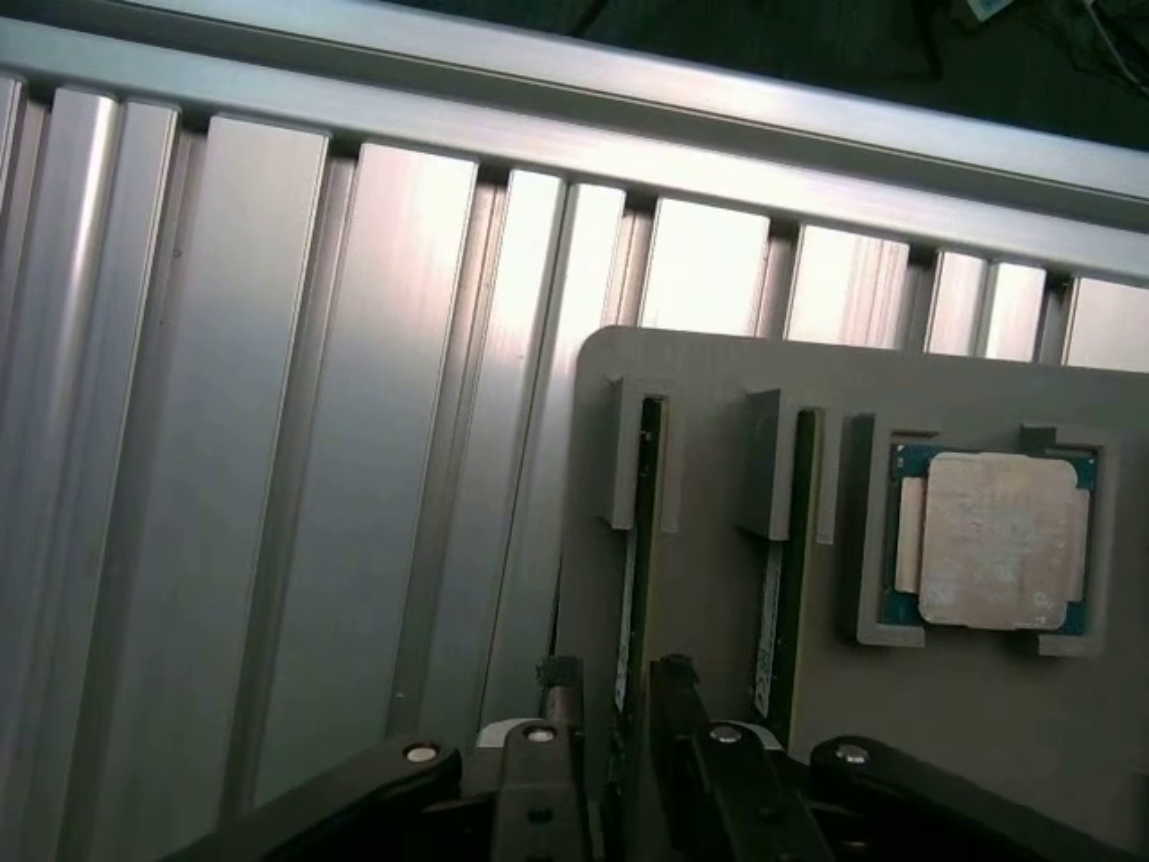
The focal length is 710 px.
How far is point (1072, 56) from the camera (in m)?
1.062
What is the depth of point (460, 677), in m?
0.186
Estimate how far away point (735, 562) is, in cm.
18.3
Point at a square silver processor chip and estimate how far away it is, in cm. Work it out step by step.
Position in the image: (1008, 516)
Endpoints: (997, 629), (1010, 454)
Size in pixels = sqrt((1010 - 997)^2 + (629 - 454)^2) = 175 px
Real size ≈ 4.3 cm
Distance = focal length * real size / size in pixels = 710 * 4.3 / 175 = 17.4 cm
